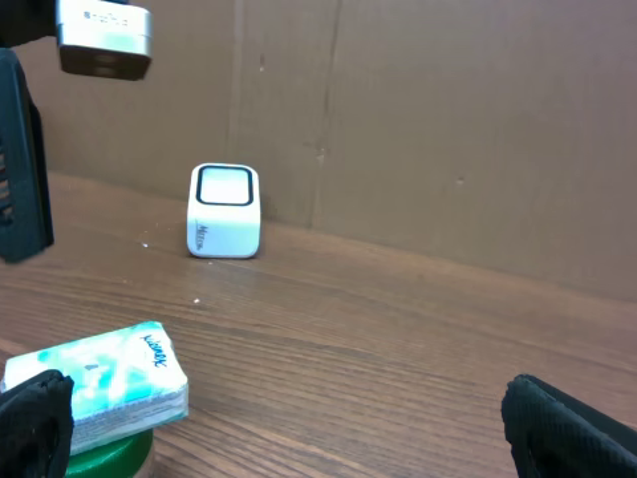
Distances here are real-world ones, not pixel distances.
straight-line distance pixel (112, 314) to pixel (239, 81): 0.370 m
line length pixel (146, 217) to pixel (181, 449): 0.413 m
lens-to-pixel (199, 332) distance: 0.403 m
